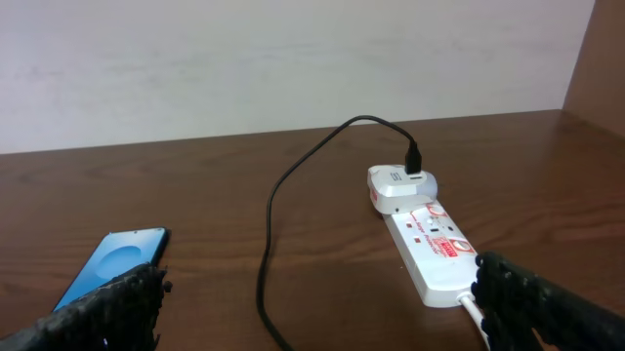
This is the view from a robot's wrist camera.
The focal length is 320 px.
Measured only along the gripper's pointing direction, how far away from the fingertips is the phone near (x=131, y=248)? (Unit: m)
0.20
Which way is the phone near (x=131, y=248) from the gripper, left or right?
left
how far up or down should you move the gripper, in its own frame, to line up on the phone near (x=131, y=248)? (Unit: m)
down 0.14
